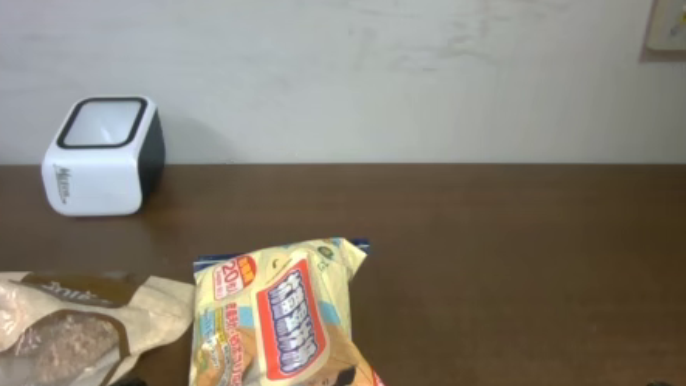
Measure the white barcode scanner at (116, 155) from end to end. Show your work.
Real size ≈ 11.5 cm
Edges: (45, 155), (164, 155)
Apparent size = 164 - 45 = 119 px
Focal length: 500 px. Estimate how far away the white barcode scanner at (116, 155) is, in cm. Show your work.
Depth = focal length * real size / apparent size = 500 * 11.5 / 119 = 48.3 cm
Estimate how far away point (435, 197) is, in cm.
55.1
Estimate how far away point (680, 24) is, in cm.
57.4
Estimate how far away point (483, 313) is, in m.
0.38
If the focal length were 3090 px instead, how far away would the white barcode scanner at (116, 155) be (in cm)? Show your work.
Depth = focal length * real size / apparent size = 3090 * 11.5 / 119 = 298.6 cm
